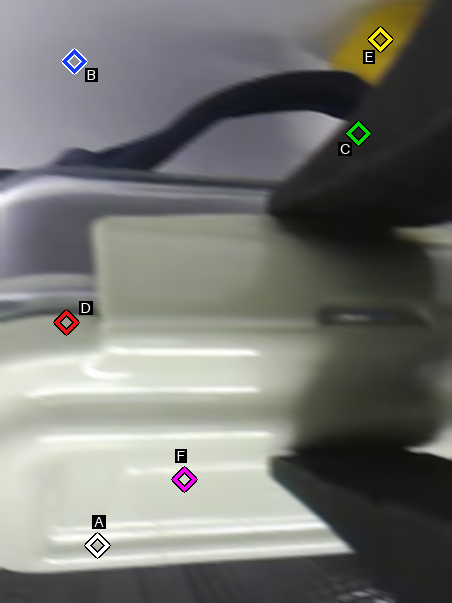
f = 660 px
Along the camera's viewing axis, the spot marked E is 25.1 cm out.
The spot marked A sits 13.1 cm from the camera.
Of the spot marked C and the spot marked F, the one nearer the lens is the spot marked C.
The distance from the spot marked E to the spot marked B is 13.5 cm.
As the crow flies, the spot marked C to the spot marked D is 4.5 cm.
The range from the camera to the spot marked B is 30.2 cm.
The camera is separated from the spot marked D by 8.4 cm.
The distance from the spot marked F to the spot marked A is 3.2 cm.
